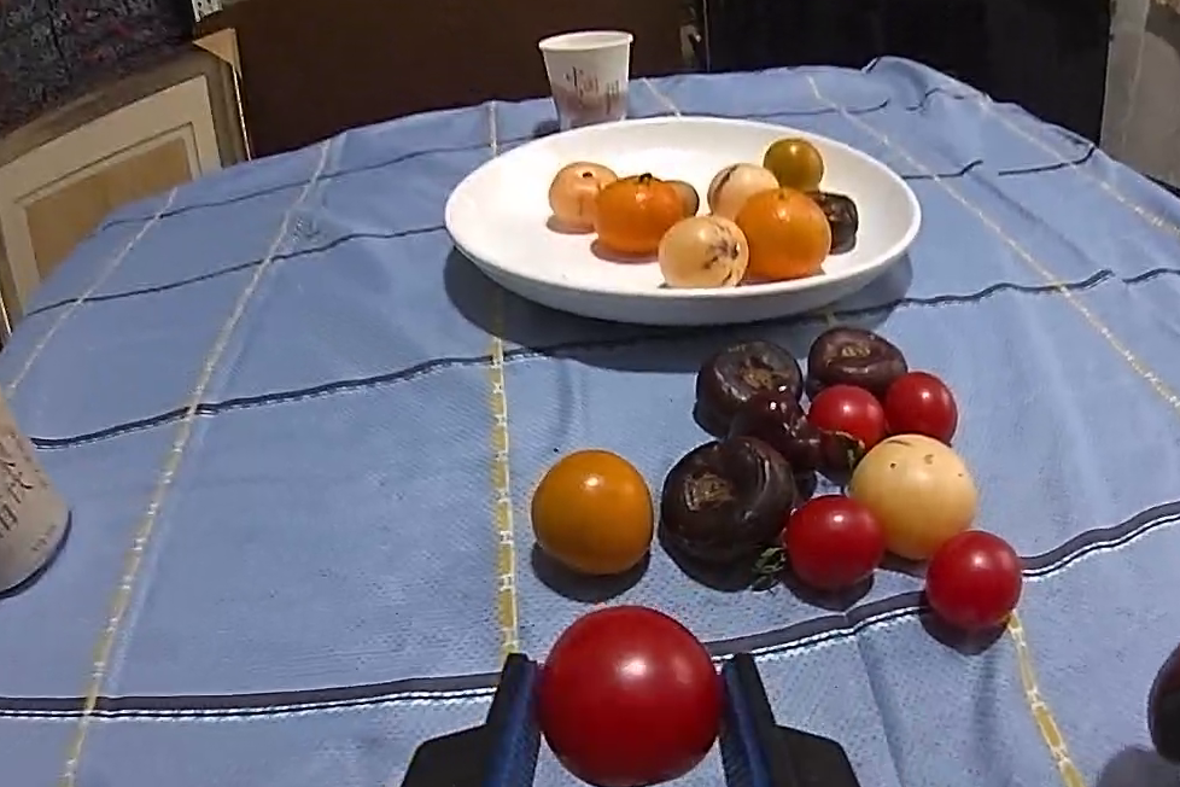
in this photo, which way does the orange seen at (787,231) have to slide to end up at the paper cup: right or left? Left
I need the white plate seen at (498,209) at the orange seen at (787,231). Do I move it left or right in the picture? Right
Using the red tomato seen at (632,693) as the anchor, which vertical direction in the image is the paper cup? Answer up or down. Up
